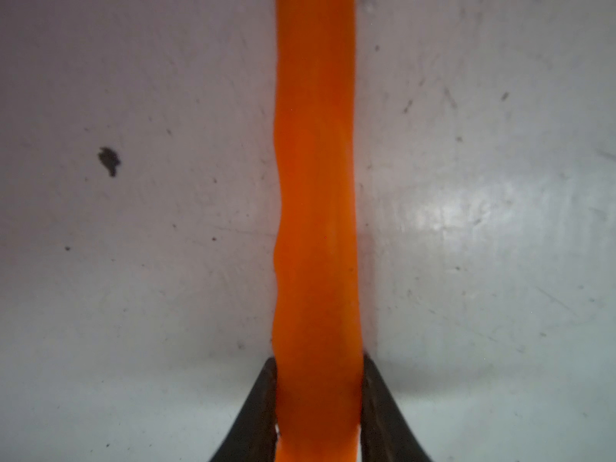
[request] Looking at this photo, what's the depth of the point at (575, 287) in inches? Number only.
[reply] 2.9
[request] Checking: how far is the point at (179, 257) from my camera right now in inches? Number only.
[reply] 3.3
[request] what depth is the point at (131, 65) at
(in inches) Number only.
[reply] 2.6
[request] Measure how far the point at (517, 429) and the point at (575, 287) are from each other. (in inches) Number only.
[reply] 2.3
